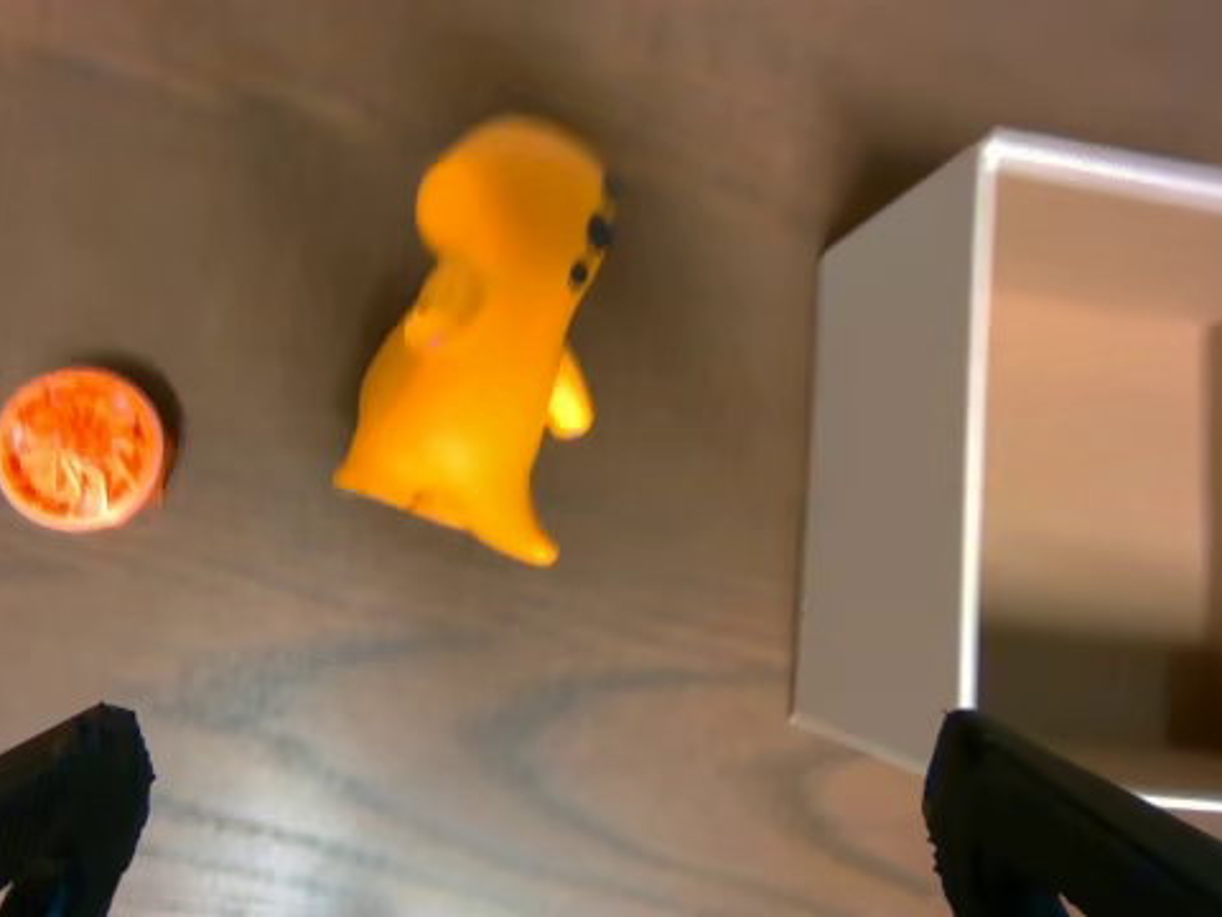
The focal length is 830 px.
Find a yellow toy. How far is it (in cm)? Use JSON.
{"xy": [477, 383], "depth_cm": 24.6}
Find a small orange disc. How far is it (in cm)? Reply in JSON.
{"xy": [80, 447], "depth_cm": 26.5}
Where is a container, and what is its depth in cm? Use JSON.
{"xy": [1070, 533], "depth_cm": 34.1}
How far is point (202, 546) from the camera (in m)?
0.292
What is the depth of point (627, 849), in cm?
30.2
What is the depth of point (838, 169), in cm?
34.6
